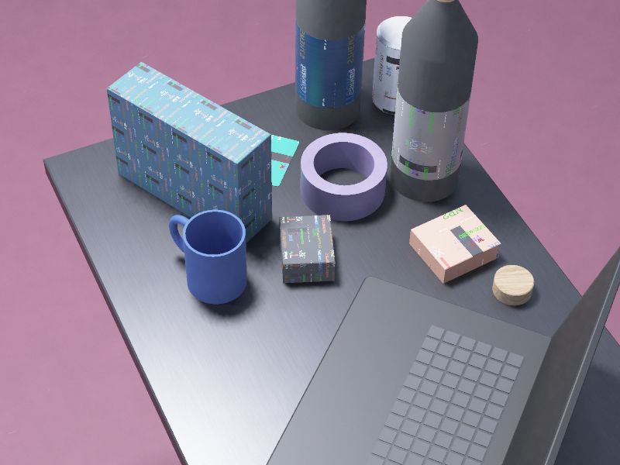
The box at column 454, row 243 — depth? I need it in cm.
Around 158 centimeters.
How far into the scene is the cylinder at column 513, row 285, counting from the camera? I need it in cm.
About 155 centimeters.
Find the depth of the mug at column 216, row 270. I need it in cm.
The depth is 150 centimeters.
